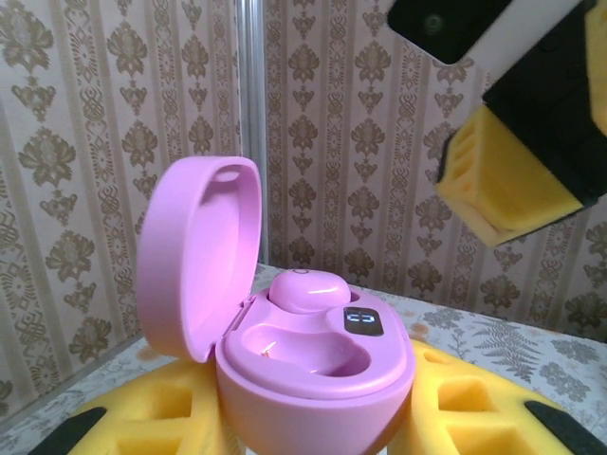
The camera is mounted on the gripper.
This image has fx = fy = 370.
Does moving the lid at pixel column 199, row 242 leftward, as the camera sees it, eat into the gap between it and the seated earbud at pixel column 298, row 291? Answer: No.
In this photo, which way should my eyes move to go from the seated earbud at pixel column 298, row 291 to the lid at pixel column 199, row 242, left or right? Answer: Left.
